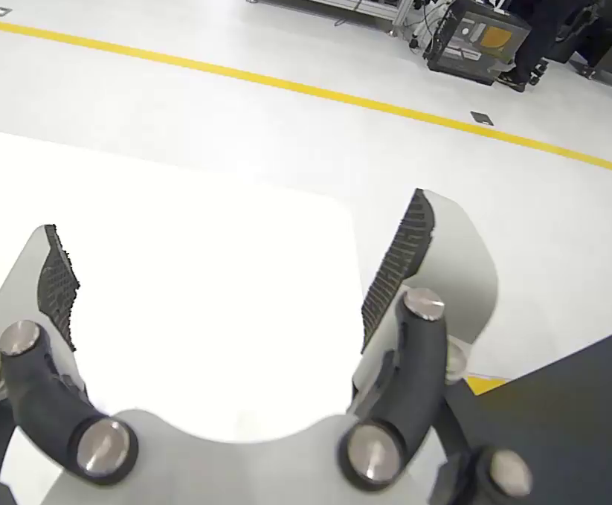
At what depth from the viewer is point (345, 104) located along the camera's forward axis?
1888mm

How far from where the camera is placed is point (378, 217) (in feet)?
4.811

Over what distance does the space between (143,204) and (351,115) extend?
5.410 feet

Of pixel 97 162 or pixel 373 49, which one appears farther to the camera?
pixel 373 49

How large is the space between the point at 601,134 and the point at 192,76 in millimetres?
2754

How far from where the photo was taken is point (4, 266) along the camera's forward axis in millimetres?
298

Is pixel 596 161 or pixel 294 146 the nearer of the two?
pixel 294 146

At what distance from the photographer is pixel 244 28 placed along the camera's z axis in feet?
6.984

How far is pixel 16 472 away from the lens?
22.8 cm

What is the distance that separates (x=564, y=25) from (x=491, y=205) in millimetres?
1705

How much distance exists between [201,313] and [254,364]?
0.067 metres

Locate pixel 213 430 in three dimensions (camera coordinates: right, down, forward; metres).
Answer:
(-0.074, 0.138, 0.284)

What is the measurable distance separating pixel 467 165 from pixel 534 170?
17.37 inches

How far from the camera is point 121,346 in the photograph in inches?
11.64

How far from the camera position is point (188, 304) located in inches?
13.19

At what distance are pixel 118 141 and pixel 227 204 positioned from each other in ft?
3.842

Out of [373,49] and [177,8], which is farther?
[373,49]

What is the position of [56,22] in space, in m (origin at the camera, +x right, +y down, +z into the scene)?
(-1.403, -1.288, 1.657)

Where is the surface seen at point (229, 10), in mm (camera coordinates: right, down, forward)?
(-528, -1669, 2235)

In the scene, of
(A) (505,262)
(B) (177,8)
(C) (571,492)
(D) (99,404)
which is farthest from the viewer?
(B) (177,8)

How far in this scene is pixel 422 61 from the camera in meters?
2.507

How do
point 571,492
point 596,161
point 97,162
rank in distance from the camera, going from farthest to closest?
point 596,161 > point 571,492 > point 97,162

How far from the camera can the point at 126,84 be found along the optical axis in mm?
1512
